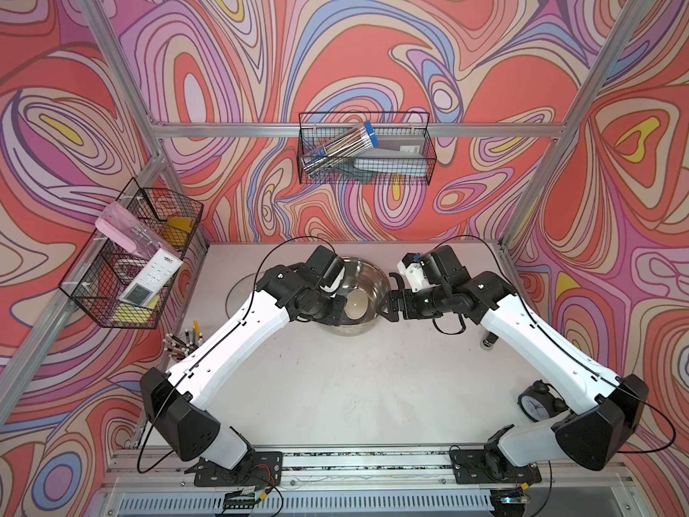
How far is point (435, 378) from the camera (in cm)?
89.9
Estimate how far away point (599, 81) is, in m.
0.800
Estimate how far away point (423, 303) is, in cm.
64.4
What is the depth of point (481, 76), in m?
0.836
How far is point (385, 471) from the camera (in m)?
0.757
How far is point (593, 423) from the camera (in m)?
0.402
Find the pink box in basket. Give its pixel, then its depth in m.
(120, 223), 0.685 m
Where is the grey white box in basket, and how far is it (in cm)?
(403, 154), 90.0 cm
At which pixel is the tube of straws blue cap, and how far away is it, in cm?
(362, 138), 78.8 cm
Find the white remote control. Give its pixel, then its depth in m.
(158, 270), 0.693 m
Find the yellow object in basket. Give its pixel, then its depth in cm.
(176, 229), 79.2 cm
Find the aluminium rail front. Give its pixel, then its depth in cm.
(410, 483), 74.1 cm
